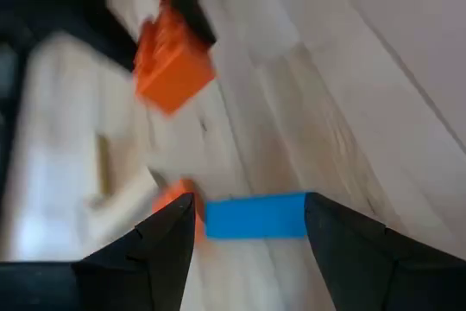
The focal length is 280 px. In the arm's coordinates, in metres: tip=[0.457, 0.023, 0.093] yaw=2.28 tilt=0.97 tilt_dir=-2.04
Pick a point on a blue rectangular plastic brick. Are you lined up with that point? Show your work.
Blue rectangular plastic brick: at (255, 216)
Spot straight below the gripper: (304, 245)
Gap right in the image ≈ -0.023 m
Gap up in the image ≈ 0.017 m
Image right, in the arm's axes = (cos(yaw), sin(yaw)) = (cos(2.28), sin(2.28)) = (-0.651, 0.759)
Image up, in the arm's axes = (-sin(yaw), cos(yaw)) = (-0.759, -0.651)
Move = gap right * image right + gap up * image up = -0.023 * (-0.651, 0.759) + 0.017 * (-0.759, -0.651) = (0.002, -0.029) m
Target = tip + move = (0.457, 0.023) + (0.002, -0.029) = (0.459, -0.006) m
Distance to move = sqrt(0.002^2 + (-0.029)^2) = 0.029 m
Lined up (within 0.02 m)? 0.029 >= 0.02, so no
